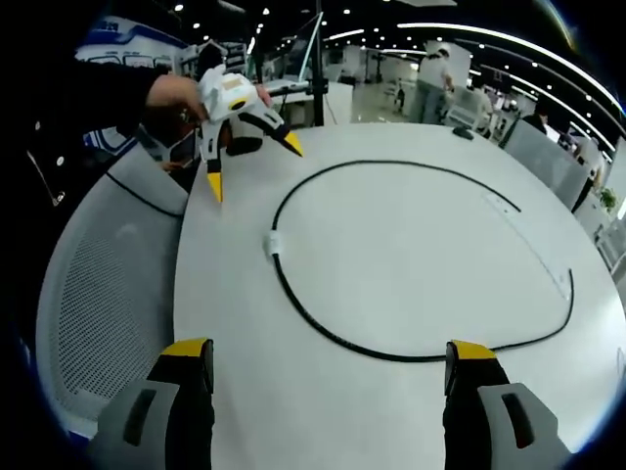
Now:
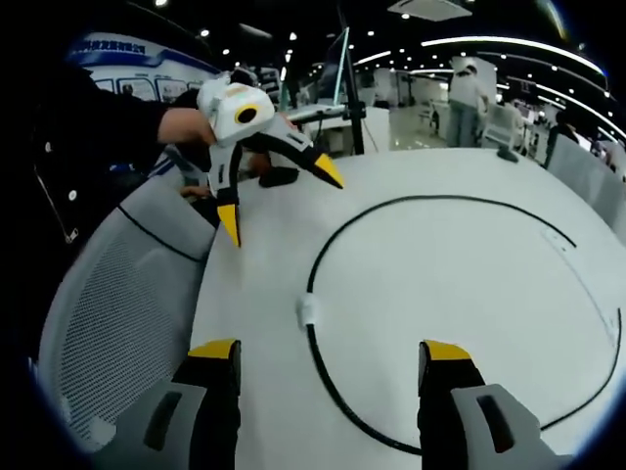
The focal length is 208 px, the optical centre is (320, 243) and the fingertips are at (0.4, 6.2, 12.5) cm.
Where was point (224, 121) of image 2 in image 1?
[220, 107]
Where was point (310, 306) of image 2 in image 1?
[275, 239]
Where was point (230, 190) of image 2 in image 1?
[217, 160]
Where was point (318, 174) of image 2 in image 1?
[285, 146]
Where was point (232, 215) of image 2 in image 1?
[218, 180]
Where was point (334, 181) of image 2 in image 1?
[295, 151]
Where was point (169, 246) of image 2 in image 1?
[152, 204]
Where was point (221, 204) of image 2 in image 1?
[210, 171]
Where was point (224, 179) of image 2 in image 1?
[213, 151]
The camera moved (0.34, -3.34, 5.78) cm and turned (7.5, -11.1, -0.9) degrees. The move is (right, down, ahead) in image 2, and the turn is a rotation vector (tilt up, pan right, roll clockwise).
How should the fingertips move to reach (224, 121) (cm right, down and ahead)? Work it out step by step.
Same point in image 1: (220, 107)
Lens distortion: too large to triangulate
Depth by eye ≈ 17.7 cm
Right of the camera ≈ -10.2 cm
Down from the camera ≈ -13.0 cm
Offset = (right, down, depth) − fingertips = (-10.2, -13.0, 17.7) − (0.4, 6.2, 12.5) = (-10.6, -19.2, 5.2) cm
Between the fingers? no
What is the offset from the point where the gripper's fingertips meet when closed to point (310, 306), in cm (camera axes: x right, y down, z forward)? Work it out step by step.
Same point in image 1: (275, 239)
Lens distortion: small
Without the rotation = (275, 239) rotated by (-7.5, 11.1, 0.9) degrees = (316, 266)
Shift in y = 266 − 306 = -40 px
Pixels from centre = 266 − 243 = 23 px
Depth = (focal length × move down − pixels from centre × move ahead) / shift = (208 × (-3.34) − 23 × 5.78) / (-40) = (-694.72 − 132.94) / (-40) = -827.66 / (-40) = 20.7 cm
Right of the camera ≈ -1.0 cm
Down from the camera ≈ 6.5 cm
Offset = (right, down, depth) − fingertips = (-1.0, 6.5, 20.7) − (0.4, 6.2, 12.5) = (-1.4, 0.3, 8.2) cm
Between the fingers? no
